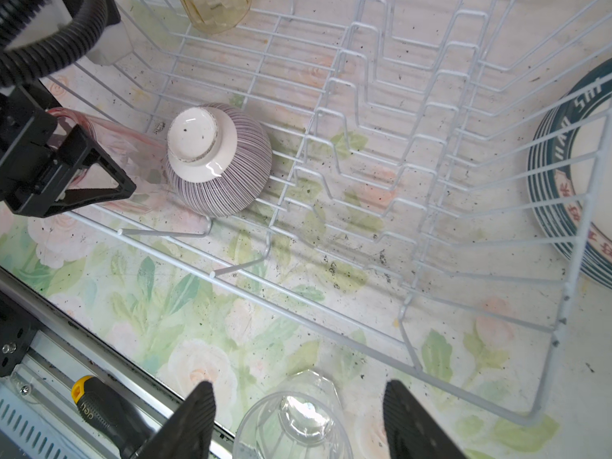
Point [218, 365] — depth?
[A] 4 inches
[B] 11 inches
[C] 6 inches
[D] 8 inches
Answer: [B] 11 inches
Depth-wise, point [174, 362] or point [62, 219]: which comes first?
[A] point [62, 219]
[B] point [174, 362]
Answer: [B] point [174, 362]
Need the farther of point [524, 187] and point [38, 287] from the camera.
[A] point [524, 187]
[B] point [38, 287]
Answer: [B] point [38, 287]
